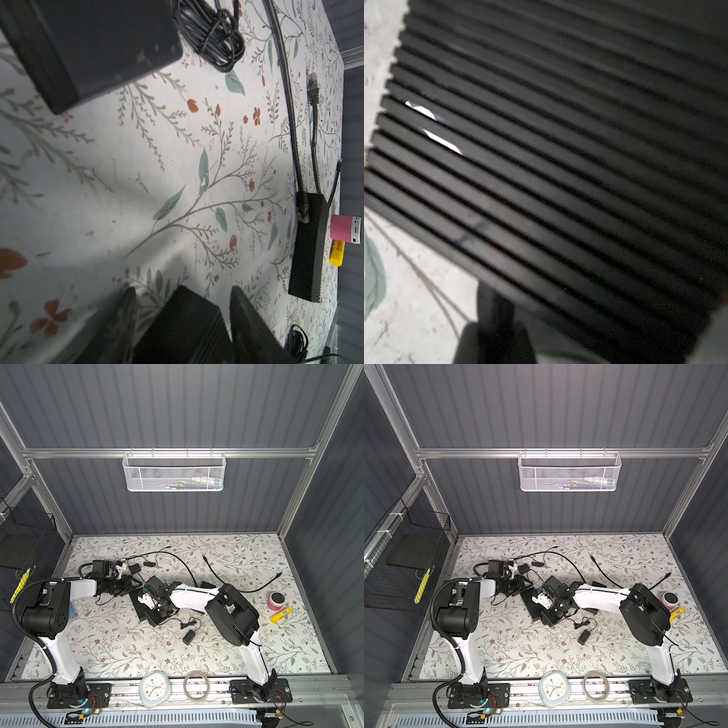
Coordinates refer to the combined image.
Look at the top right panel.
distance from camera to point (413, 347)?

4.7 inches

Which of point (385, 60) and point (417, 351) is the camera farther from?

Point (417, 351)

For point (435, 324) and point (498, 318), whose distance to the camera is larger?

Point (435, 324)

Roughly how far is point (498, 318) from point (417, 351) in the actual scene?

1.8 inches

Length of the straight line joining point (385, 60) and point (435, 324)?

2.8 inches

